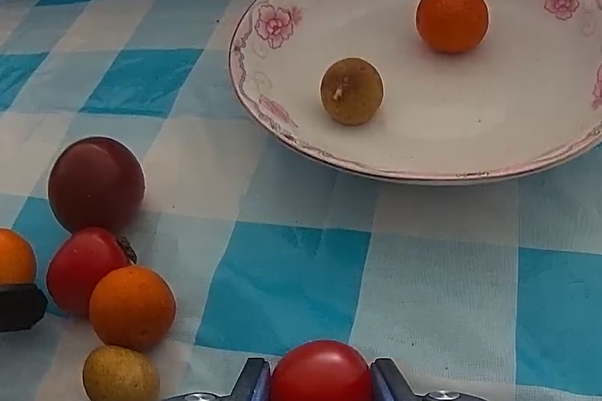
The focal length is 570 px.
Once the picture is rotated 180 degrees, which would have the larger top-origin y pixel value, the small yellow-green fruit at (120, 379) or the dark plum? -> The dark plum.
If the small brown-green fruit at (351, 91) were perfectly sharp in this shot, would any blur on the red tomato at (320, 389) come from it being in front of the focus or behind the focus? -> In front of the focus.
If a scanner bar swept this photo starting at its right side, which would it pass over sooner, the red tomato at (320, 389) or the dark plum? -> The red tomato.
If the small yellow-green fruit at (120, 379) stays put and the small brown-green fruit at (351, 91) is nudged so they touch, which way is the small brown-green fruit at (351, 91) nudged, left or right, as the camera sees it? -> Left.
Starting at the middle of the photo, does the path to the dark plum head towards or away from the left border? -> Towards.
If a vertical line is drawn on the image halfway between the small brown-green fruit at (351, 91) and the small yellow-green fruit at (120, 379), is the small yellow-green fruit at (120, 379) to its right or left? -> Left.
